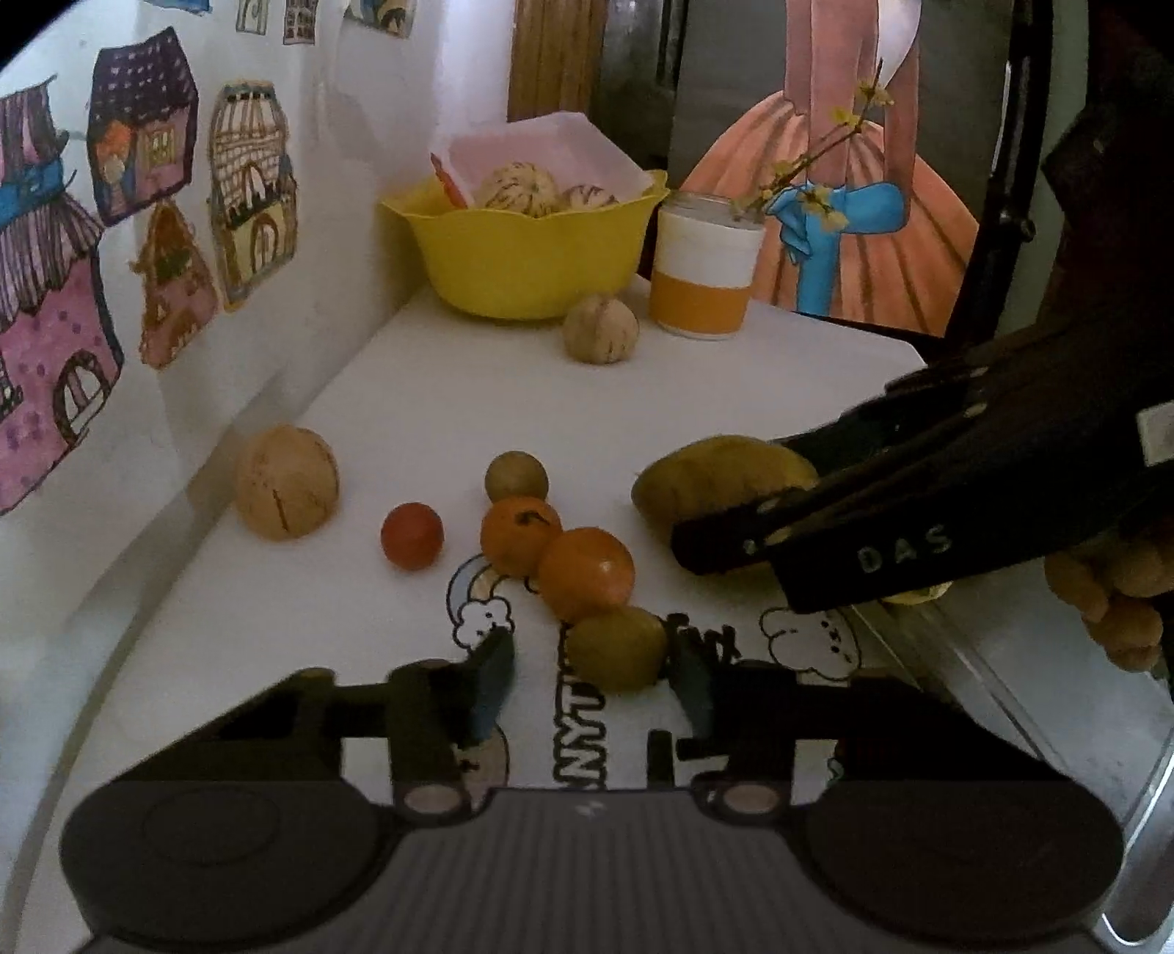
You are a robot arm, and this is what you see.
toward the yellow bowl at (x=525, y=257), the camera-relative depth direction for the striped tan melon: farther
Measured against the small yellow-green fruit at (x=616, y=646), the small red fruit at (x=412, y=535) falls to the left in the image.
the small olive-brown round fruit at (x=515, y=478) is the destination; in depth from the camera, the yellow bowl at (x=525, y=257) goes closer
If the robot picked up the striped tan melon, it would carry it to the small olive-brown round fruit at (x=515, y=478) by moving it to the right in the frame.
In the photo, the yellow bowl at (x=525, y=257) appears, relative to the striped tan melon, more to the right.
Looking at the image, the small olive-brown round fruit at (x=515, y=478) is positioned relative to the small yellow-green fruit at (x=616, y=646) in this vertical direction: up.
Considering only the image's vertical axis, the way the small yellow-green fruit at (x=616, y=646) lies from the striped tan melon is down.
